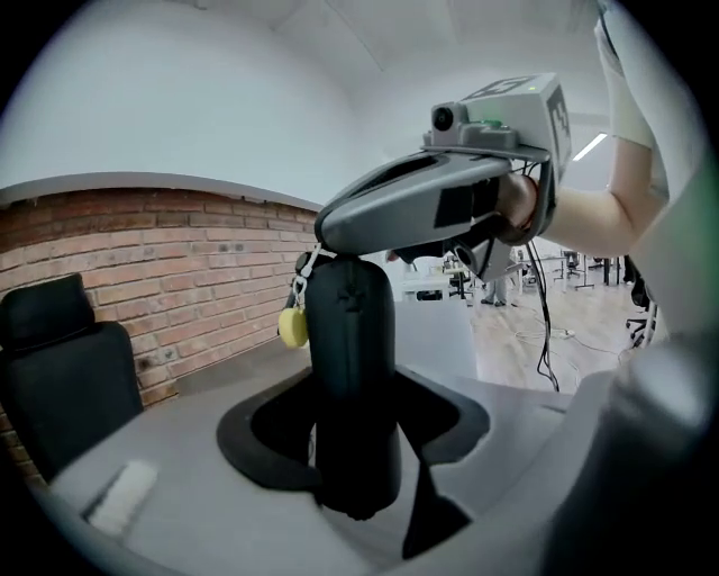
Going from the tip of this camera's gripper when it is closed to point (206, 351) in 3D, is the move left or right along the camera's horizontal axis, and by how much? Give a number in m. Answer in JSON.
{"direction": "left", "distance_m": 0.568}

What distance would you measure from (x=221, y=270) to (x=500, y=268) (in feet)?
2.634

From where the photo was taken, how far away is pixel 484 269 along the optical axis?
0.119 metres

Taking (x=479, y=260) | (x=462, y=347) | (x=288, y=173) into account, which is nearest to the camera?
(x=479, y=260)

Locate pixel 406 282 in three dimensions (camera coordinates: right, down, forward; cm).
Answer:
(64.1, -2.1, 210.8)

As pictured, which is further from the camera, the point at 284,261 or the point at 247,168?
the point at 284,261

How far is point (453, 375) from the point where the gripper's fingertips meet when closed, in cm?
37.2

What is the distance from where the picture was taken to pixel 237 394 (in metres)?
0.346

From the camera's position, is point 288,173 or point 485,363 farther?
point 485,363

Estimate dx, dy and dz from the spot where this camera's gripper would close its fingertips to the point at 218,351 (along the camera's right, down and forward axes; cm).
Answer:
(-54.1, 20.7, 41.7)

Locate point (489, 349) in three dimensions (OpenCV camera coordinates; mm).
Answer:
(1590, 773, 1643)

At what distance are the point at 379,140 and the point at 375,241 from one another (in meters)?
1.915

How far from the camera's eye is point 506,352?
4.901ft

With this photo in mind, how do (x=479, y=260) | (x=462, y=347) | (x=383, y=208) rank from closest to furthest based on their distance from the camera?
(x=383, y=208), (x=479, y=260), (x=462, y=347)

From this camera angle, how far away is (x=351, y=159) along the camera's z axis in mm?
1248

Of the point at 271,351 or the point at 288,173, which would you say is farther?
the point at 288,173

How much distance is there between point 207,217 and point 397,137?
1.680 meters

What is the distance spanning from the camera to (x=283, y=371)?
0.462 metres

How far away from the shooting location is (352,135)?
130.2 centimetres

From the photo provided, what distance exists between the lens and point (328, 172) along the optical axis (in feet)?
3.230

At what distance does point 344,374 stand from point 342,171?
136.9 cm

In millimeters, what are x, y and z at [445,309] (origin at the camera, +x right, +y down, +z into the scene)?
(478, 136, 837)

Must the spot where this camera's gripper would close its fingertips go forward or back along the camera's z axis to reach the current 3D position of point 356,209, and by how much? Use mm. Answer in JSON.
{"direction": "back", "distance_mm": 48}

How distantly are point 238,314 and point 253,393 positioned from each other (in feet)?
1.246

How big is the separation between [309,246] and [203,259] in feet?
1.914

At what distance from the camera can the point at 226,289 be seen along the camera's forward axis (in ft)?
1.922

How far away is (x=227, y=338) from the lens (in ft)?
1.859
